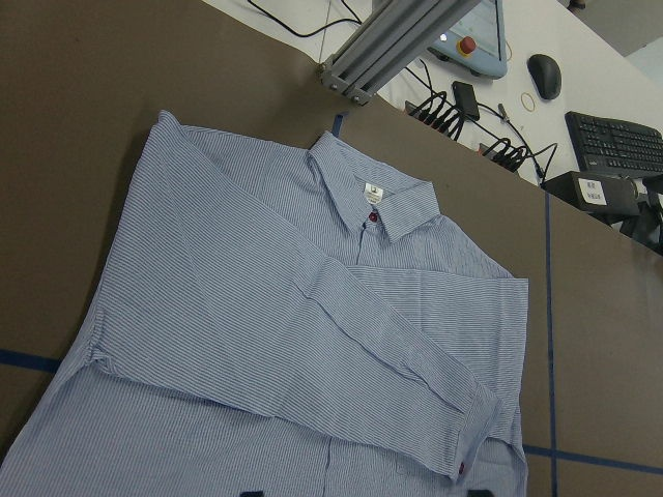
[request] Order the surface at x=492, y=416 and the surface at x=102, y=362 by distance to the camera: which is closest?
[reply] The surface at x=102, y=362.
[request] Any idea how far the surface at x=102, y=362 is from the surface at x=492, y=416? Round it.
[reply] 0.44 meters.
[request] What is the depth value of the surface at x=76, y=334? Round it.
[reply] 0.38 meters.
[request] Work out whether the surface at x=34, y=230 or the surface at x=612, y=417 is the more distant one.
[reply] The surface at x=612, y=417.
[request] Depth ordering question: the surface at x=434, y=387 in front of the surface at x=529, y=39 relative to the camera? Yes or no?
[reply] Yes.
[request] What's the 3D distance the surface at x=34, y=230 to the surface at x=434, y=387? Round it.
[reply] 0.43 meters.
